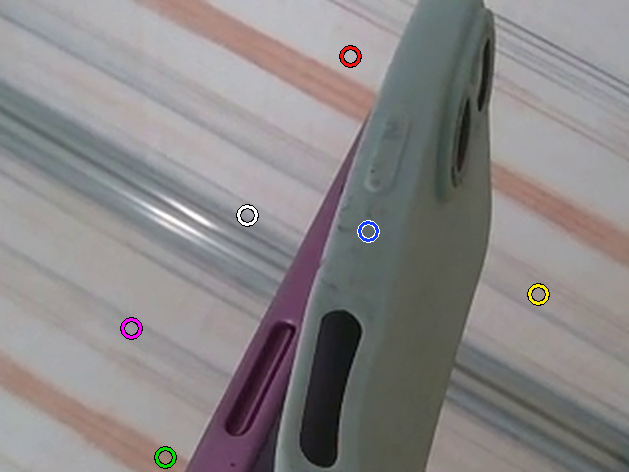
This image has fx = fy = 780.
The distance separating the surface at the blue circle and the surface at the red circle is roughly 0.536 m.
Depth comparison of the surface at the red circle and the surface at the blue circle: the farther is the surface at the red circle.
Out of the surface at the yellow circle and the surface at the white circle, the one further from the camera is the surface at the white circle.
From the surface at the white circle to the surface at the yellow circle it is 0.333 m.
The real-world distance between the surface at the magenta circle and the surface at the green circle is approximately 0.147 m.
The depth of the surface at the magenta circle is 0.849 m.
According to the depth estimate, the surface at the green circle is 0.789 m from the camera.
